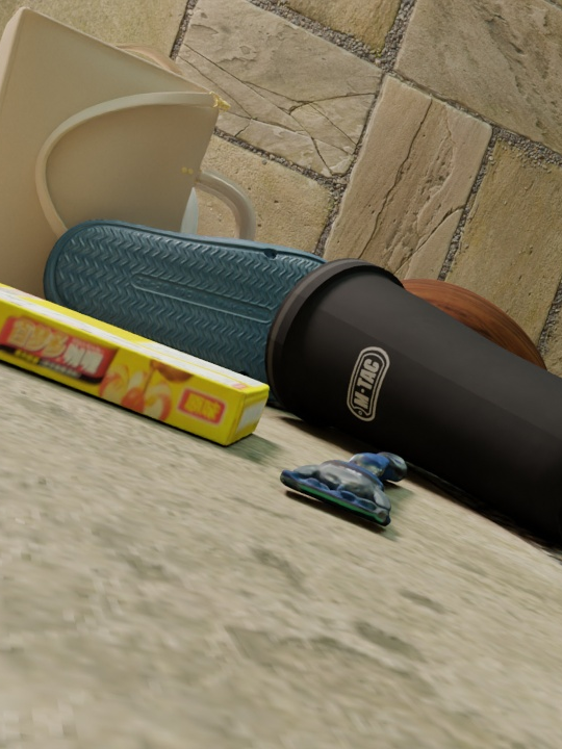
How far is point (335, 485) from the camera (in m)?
0.398
